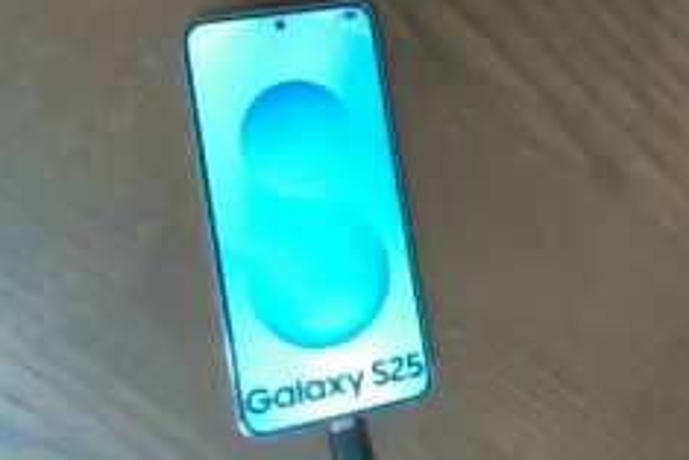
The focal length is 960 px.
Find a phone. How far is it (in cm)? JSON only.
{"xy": [291, 109], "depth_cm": 33.8}
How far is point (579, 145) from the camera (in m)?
0.383
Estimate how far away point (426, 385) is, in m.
0.344
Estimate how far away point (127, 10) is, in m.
0.331
